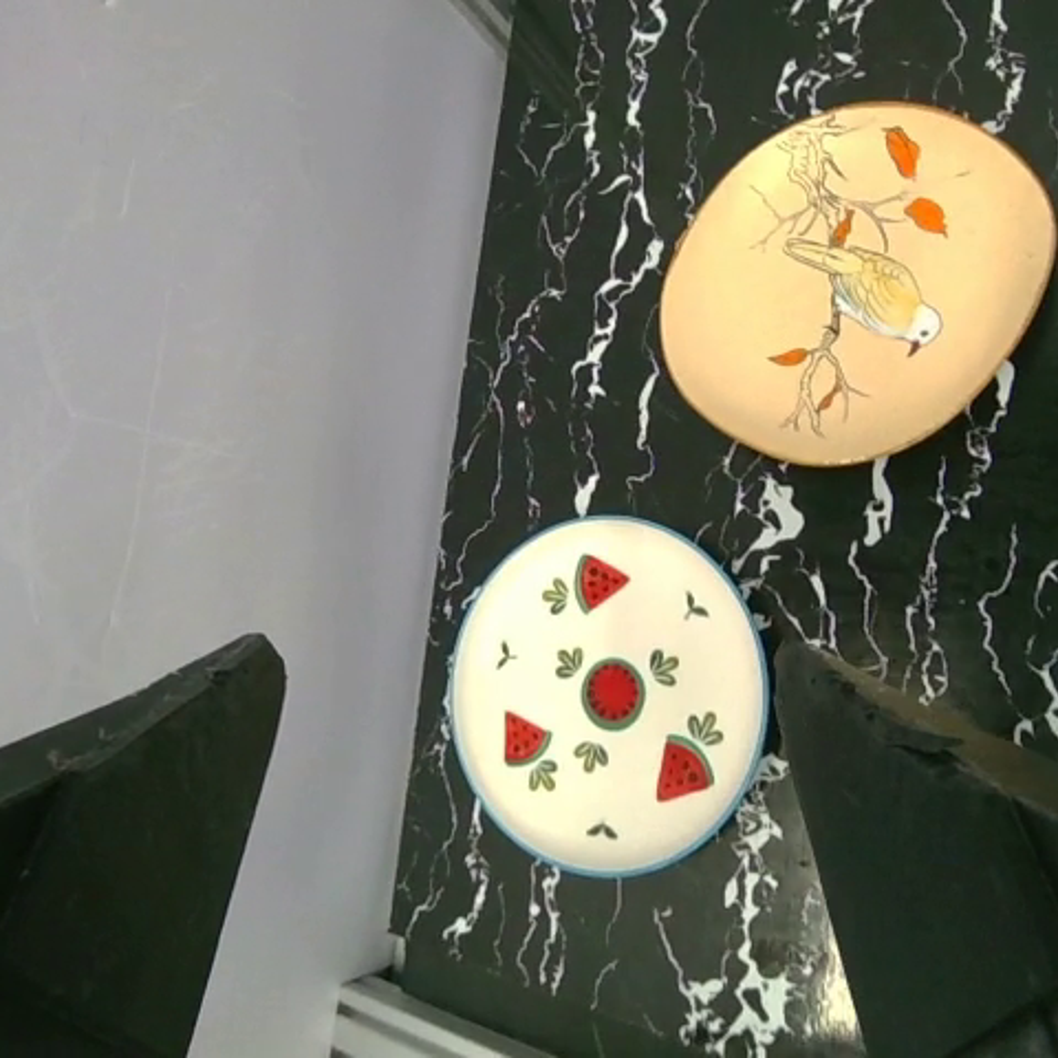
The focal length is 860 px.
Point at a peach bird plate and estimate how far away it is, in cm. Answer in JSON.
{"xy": [858, 276], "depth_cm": 46.9}
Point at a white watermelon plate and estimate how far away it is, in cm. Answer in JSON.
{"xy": [605, 695], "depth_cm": 50.8}
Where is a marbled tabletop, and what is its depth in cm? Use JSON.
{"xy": [583, 397], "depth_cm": 56.0}
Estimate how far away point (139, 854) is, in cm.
9.5
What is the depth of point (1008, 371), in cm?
43.0
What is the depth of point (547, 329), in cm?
58.4
